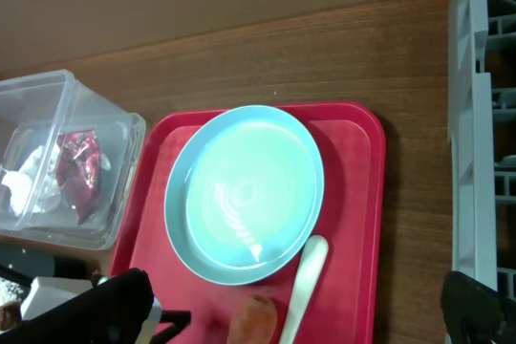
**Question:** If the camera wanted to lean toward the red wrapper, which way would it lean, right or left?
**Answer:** left

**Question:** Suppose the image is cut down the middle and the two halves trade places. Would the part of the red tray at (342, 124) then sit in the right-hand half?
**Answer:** no

